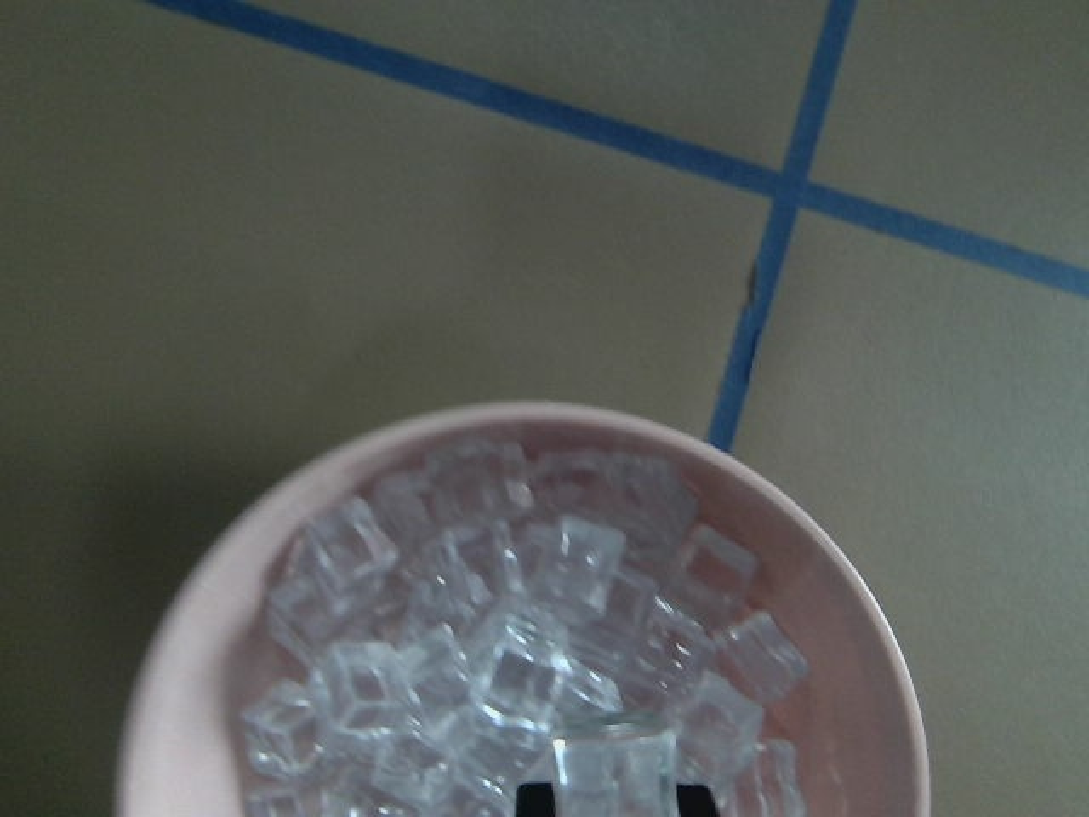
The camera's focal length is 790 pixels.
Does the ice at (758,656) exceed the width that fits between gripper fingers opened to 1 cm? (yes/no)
Yes.
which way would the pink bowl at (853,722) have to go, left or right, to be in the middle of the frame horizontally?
Left.
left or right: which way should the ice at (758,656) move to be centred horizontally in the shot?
Left.
